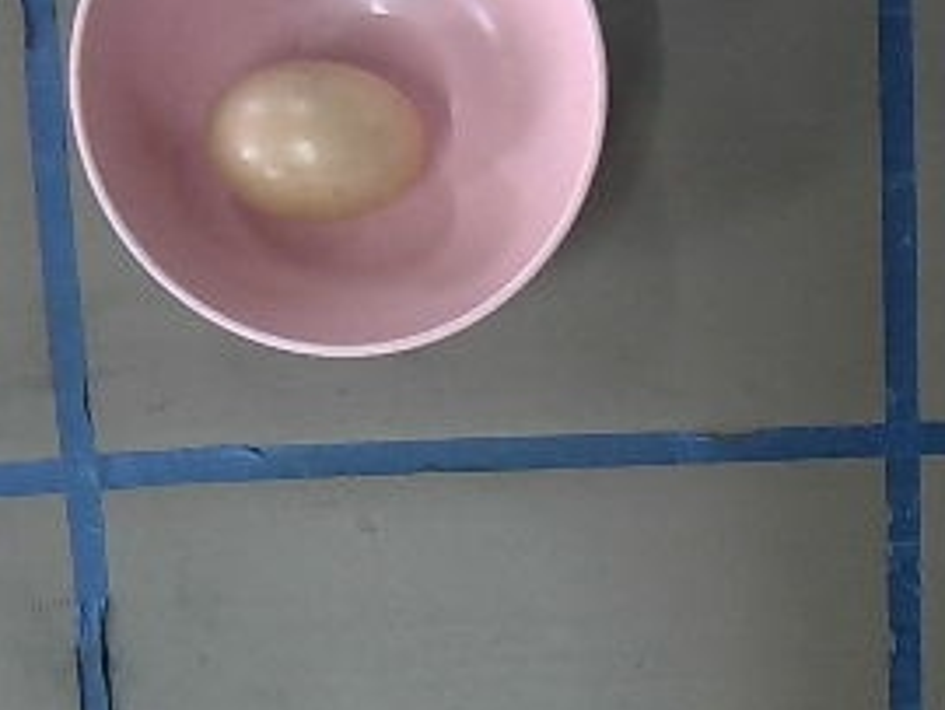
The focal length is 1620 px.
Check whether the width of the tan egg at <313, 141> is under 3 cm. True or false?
False

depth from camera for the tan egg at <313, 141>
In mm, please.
426 mm

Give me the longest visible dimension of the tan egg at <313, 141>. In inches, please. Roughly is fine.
2 in

